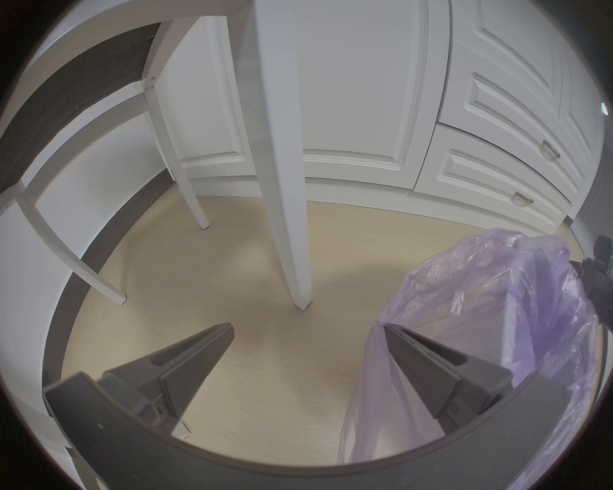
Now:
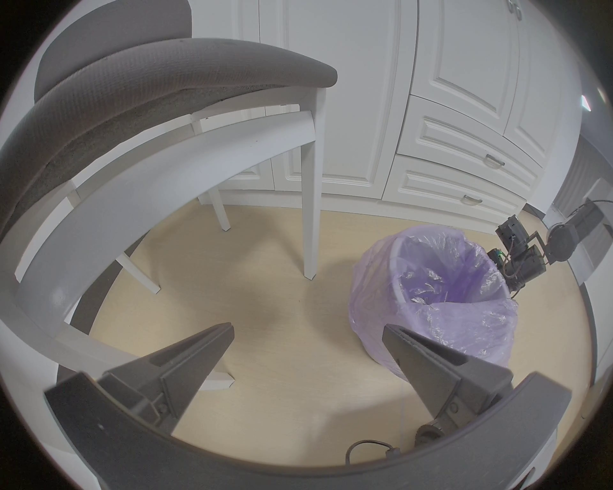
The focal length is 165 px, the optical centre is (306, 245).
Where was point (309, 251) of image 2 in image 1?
[294, 277]
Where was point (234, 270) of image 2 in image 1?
[203, 285]
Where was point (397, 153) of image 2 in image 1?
[440, 122]
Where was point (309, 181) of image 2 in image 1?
[262, 115]
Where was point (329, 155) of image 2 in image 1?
[338, 122]
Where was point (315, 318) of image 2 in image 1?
[304, 374]
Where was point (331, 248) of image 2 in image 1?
[340, 259]
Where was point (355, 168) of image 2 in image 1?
[377, 142]
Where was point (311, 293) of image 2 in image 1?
[302, 331]
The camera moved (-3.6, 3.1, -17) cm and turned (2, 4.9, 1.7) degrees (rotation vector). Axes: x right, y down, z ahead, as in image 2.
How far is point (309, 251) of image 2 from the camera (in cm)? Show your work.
Same point in image 1: (294, 277)
Lens distortion: small
With the camera's turn undone = (294, 277) rotated by (-2, -4.9, -1.7) degrees = (281, 284)
Shift in y = 284 - 251 = 33 px
Pixels from centre = 284 - 245 = 39 px
Depth = (focal length · move down - pixels from centre · move ahead) / shift = (165 · 3.1 - 39 · (-17)) / 33 = (511.5 - (-663)) / 33 = 1174.5 / 33 = 35.6 cm
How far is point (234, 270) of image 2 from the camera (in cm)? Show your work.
Same point in image 1: (203, 285)
Lens distortion: too large to triangulate
Depth by eye ≈ 47.0 cm
